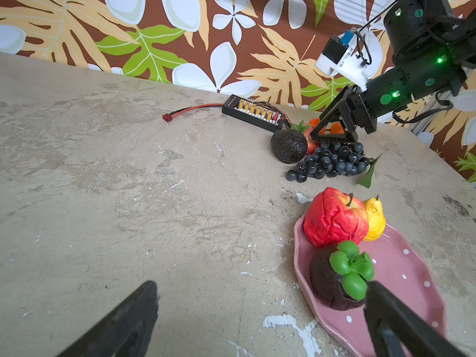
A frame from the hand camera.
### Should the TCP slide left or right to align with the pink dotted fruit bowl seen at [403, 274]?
right

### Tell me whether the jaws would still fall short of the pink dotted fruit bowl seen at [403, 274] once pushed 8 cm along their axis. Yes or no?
yes

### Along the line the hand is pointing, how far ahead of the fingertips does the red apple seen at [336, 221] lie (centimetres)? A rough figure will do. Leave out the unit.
13

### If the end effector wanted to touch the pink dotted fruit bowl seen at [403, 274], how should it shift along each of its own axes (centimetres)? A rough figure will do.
right by 19, down by 15 and forward by 14

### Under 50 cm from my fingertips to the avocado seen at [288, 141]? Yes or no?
yes

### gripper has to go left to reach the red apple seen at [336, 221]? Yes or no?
no

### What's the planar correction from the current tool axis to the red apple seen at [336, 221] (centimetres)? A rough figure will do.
right by 8 and down by 6

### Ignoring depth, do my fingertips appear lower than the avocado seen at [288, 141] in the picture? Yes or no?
yes

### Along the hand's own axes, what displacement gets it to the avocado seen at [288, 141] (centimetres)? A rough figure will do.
right by 5, down by 3 and forward by 29

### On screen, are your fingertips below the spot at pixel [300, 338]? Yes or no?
no

